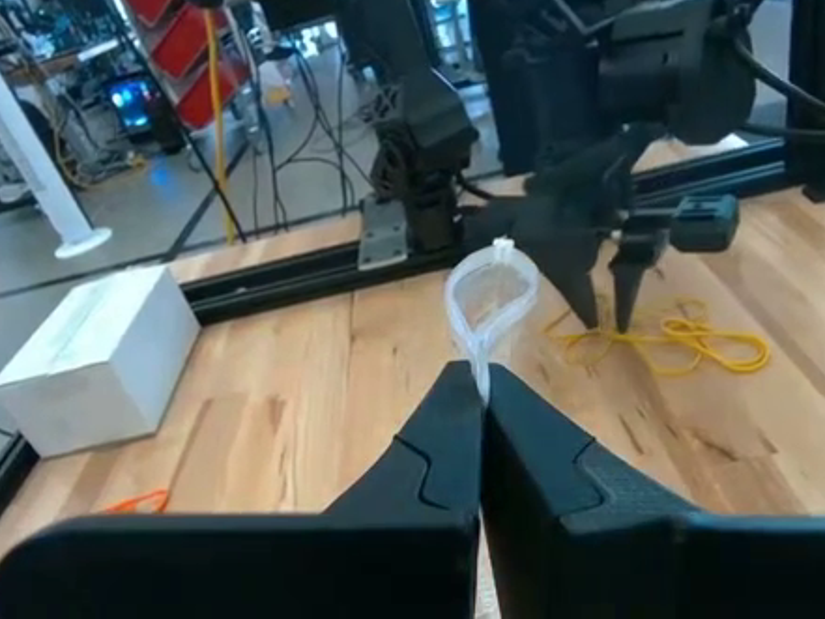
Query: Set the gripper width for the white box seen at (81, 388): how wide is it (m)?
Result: approx. 0.177 metres
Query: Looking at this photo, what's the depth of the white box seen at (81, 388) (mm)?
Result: approx. 462 millimetres
